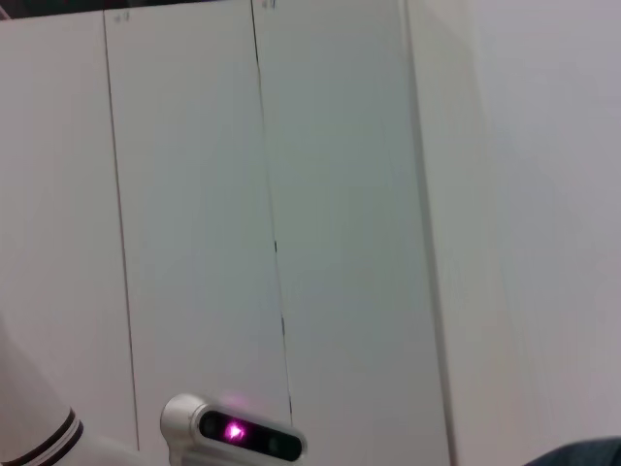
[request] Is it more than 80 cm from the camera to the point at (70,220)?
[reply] yes
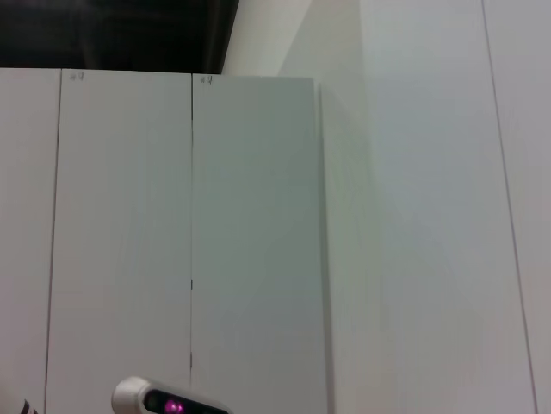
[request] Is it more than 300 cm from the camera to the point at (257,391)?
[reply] no
